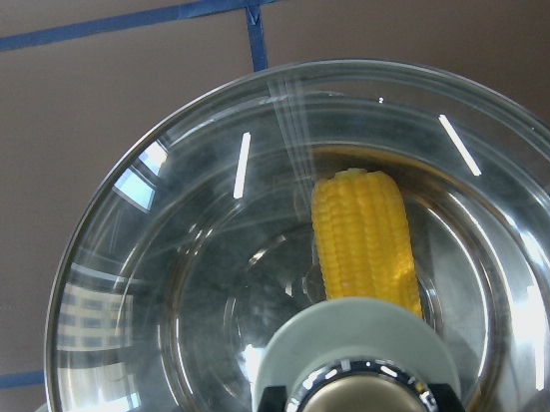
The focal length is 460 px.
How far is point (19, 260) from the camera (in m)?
0.330
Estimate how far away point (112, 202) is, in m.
0.203
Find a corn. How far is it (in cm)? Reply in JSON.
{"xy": [360, 223], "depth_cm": 22.7}
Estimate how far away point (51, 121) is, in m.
0.323
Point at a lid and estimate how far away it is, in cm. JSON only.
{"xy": [192, 259], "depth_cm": 26.0}
